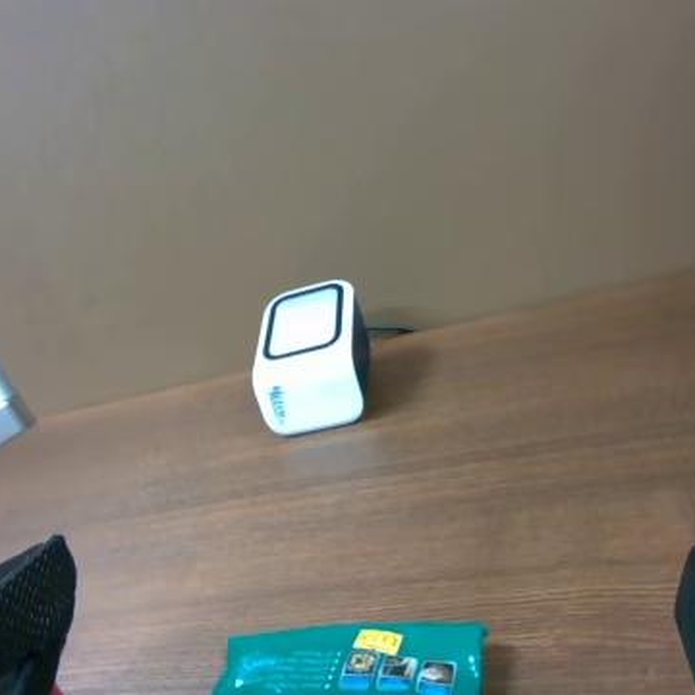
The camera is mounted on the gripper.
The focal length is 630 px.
The up/down move of the end effector in its own frame that lines it up with the green pouch is 0.173 m down.
Seen from the camera, the green pouch lies at a depth of 0.281 m.
